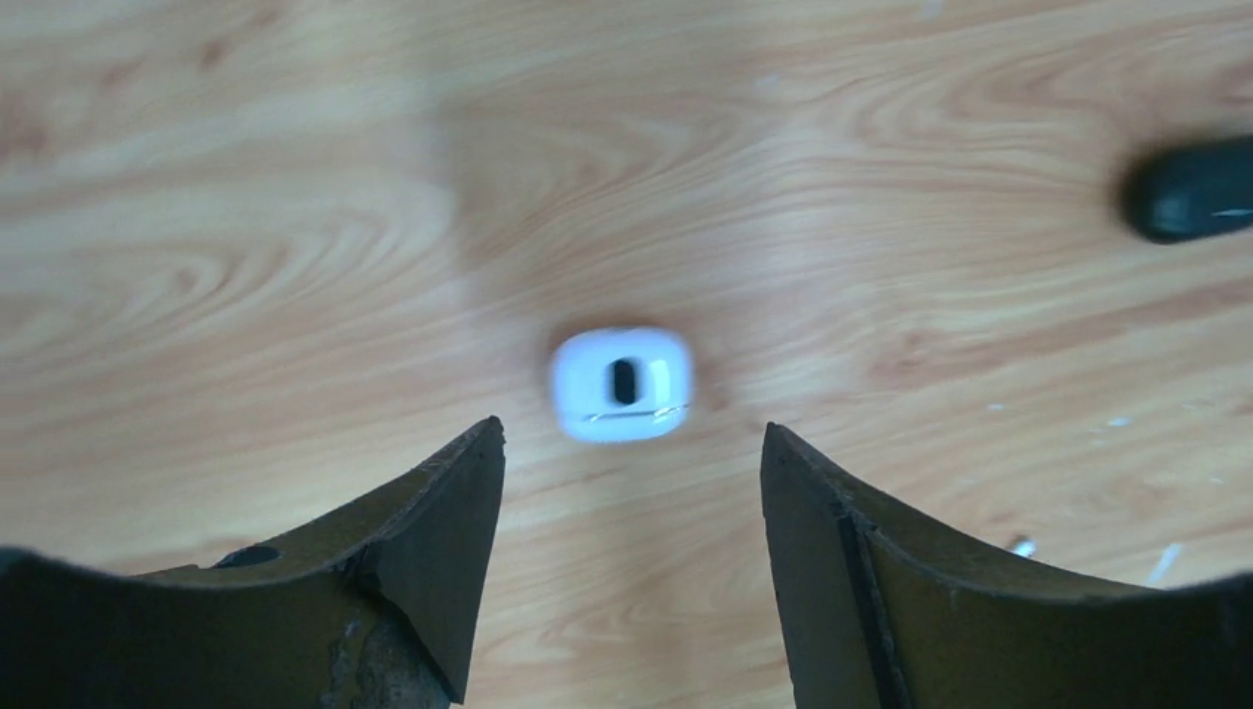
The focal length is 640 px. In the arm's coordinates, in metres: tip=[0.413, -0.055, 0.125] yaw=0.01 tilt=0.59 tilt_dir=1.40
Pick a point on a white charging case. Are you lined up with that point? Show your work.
White charging case: pixel (619, 365)
Spot straight below the gripper: (602, 327)
Error right in the picture ≈ 0.006 m
Error up in the picture ≈ -0.013 m
Picture right, in the arm's axes = (cos(yaw), sin(yaw)) = (cos(0.01), sin(0.01)) = (1.000, 0.010)
Picture up, in the arm's axes = (-sin(yaw), cos(yaw)) = (-0.010, 1.000)
Move = error right × picture right + error up × picture up = 0.006 × (1.000, 0.010) + (-0.013) × (-0.010, 1.000) = (0.006, -0.013) m
Goal = tip + move = (0.413, -0.055) + (0.006, -0.013) = (0.419, -0.068) m
Distance to move = √(0.006² + (-0.013)²) = 0.014 m
Lined up (within 0.02 m)? 0.014 < 0.02, so yes
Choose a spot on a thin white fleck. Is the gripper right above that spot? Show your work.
Thin white fleck: pixel (1172, 550)
Spot straight below the gripper: (602, 327)
Error right in the picture ≈ 0.315 m
Error up in the picture ≈ -0.139 m
Picture right, in the arm's axes = (cos(yaw), sin(yaw)) = (cos(0.01), sin(0.01)) = (1.000, 0.010)
Picture up, in the arm's axes = (-sin(yaw), cos(yaw)) = (-0.010, 1.000)
Move = error right × picture right + error up × picture up = 0.315 × (1.000, 0.010) + (-0.139) × (-0.010, 1.000) = (0.316, -0.136) m
Goal = tip + move = (0.413, -0.055) + (0.316, -0.136) = (0.729, -0.191) m
Distance to move = √(0.316² + (-0.136)²) = 0.344 m
Lined up (within 0.02 m)? 0.344 ≥ 0.02, so no
